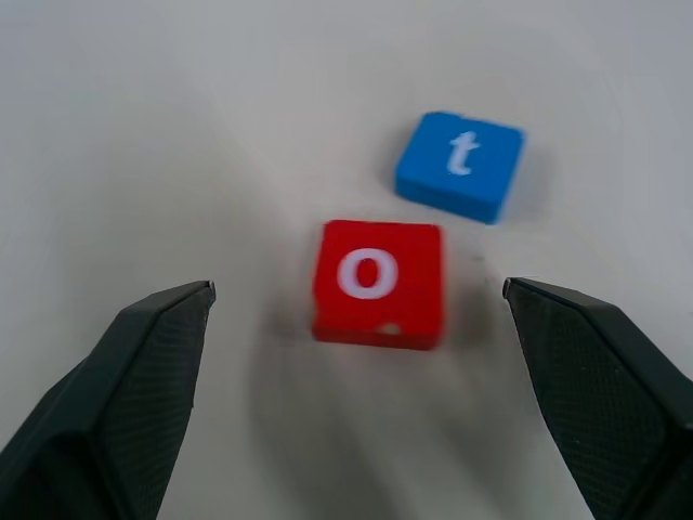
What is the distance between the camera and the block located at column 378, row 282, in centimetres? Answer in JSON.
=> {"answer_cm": 10.6}
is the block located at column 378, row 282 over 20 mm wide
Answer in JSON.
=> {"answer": true}
